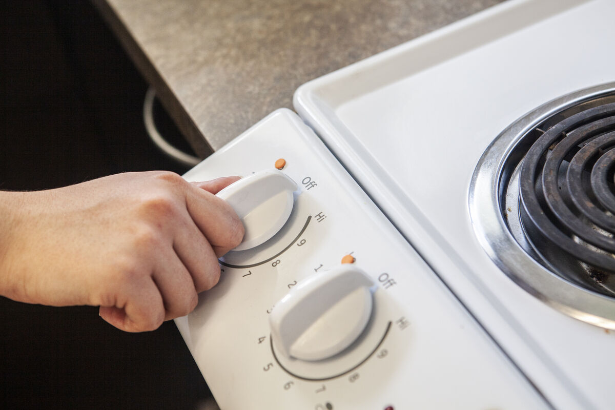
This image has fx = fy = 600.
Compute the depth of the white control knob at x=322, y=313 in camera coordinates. 0.276 m
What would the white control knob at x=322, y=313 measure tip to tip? 0.053 m
